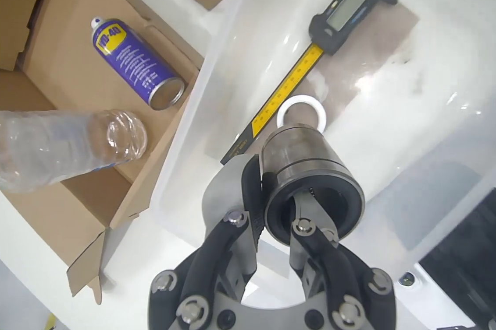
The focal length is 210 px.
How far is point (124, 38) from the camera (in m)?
0.20
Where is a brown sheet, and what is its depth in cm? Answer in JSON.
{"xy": [380, 41], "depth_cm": 18.9}
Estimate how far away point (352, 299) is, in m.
0.06
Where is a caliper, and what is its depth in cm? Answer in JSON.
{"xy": [340, 14], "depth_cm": 17.5}
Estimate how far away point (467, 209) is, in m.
0.13
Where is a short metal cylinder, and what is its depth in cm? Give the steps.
Position in the image: (307, 164)
Opposite edges: (262, 188), (352, 177)
Apparent span = sqrt((352 - 262)**2 + (188 - 177)**2) = 91 px
True span ~ 5.0 cm
Depth = focal length * true span / apparent span = 210 * 5.0 / 91 = 11.5 cm
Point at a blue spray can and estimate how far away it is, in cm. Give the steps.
Position in the image: (132, 62)
Opposite edges: (93, 19), (176, 102)
Apparent span = sqrt((176 - 93)**2 + (102 - 19)**2) = 117 px
True span ~ 11.9 cm
Depth = focal length * true span / apparent span = 210 * 11.9 / 117 = 21.4 cm
